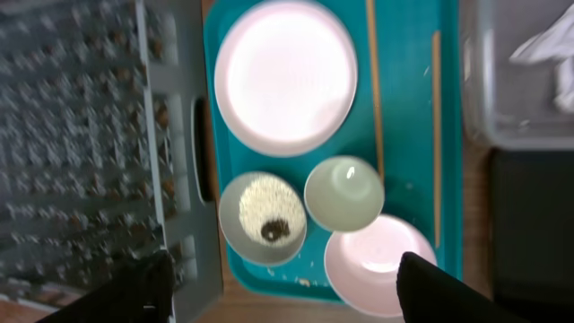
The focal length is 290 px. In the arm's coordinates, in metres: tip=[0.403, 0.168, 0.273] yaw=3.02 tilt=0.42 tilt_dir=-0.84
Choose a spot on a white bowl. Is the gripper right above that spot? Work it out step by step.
White bowl: pixel (285, 76)
Where the gripper would land: (350, 166)
Offset right in the picture ≈ -0.094 m
Offset up in the picture ≈ 0.095 m
Picture right, in the arm's axes = (cos(yaw), sin(yaw)) = (cos(3.02), sin(3.02)) = (-0.993, 0.121)
Picture up, in the arm's axes = (-sin(yaw), cos(yaw)) = (-0.121, -0.993)
Move = offset right × picture right + offset up × picture up = -0.094 × (-0.993, 0.121) + 0.095 × (-0.121, -0.993) = (0.082, -0.106) m
Target = tip + move = (0.403, 0.168) + (0.082, -0.106) = (0.485, 0.062) m
Distance to move = √(0.082² + (-0.106)²) = 0.134 m
Lined up (within 0.02 m)? 0.134 ≥ 0.02, so no
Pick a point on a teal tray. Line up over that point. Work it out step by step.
Teal tray: pixel (409, 18)
Where the gripper would land: (350, 166)
Offset right in the picture ≈ 0.049 m
Offset up in the picture ≈ 0.154 m
Picture right, in the arm's axes = (cos(yaw), sin(yaw)) = (cos(3.02), sin(3.02)) = (-0.993, 0.121)
Picture up, in the arm's axes = (-sin(yaw), cos(yaw)) = (-0.121, -0.993)
Move = offset right × picture right + offset up × picture up = 0.049 × (-0.993, 0.121) + 0.154 × (-0.121, -0.993) = (-0.067, -0.147) m
Target = tip + move = (0.403, 0.168) + (-0.067, -0.147) = (0.336, 0.021) m
Distance to move = √((-0.067)² + (-0.147)²) = 0.162 m
Lined up before the move (within 0.02 m)? 0.162 ≥ 0.02, so no
